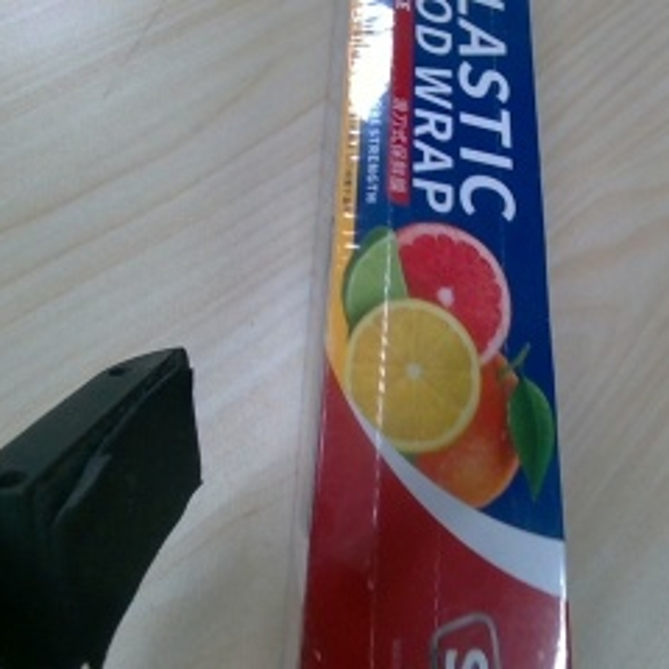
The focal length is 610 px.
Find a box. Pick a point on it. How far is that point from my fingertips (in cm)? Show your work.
Where the fingertips would meet: at (456, 375), depth ≈ 11.4 cm
Box: at (436, 564), depth ≈ 11.1 cm
Forward = object depth − fingertip depth = 11.1 − 11.4 = -0.3 cm
Right of the fingertips ≈ -0.4 cm
Down from the fingertips ≈ 3.5 cm
Distance = √(forward² + right² + down²) = √((-0.3)² + (-0.4)² + 3.5²) = 3.5 cm
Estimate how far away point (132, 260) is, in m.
0.17
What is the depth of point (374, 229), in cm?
12.8
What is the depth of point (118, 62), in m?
0.19
